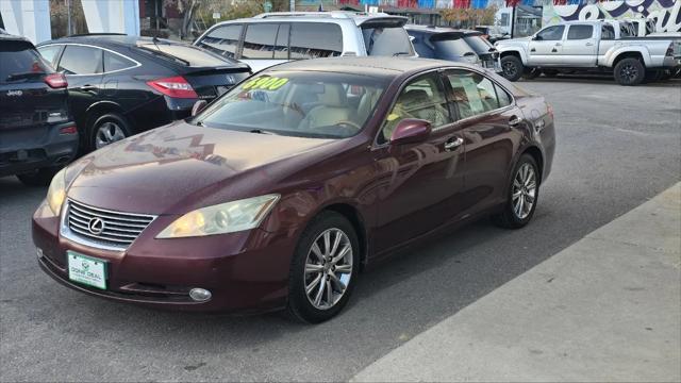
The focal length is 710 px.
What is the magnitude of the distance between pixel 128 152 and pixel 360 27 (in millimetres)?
5822

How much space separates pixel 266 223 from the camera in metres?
3.69

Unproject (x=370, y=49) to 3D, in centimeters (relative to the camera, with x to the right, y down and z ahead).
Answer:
(42, -197, 982)

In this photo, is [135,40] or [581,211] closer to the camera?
[581,211]

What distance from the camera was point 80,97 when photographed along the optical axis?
8352mm

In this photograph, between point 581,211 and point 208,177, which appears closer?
point 208,177

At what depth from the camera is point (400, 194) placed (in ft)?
15.0

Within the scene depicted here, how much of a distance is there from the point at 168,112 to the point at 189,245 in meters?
4.52

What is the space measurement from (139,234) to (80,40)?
5.88m

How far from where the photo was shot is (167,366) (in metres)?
3.56

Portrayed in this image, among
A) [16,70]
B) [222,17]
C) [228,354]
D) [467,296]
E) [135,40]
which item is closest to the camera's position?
[228,354]

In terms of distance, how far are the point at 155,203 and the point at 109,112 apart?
495cm

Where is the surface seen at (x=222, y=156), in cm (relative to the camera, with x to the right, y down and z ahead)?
(-70, -21, 422)

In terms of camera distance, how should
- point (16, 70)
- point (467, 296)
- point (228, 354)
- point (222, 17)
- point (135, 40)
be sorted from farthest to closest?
1. point (222, 17)
2. point (135, 40)
3. point (16, 70)
4. point (467, 296)
5. point (228, 354)

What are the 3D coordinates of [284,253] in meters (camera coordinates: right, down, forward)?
(-0.30, 0.33, 3.76)

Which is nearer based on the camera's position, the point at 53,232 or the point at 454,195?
the point at 53,232

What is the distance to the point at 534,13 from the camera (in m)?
33.5

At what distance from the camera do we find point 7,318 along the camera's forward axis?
4.11 meters

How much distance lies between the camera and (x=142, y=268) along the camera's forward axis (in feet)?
11.8

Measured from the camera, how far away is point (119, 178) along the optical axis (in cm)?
400

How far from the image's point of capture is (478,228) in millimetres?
6133

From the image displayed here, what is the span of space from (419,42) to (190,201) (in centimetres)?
978

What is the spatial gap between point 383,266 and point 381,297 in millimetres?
504
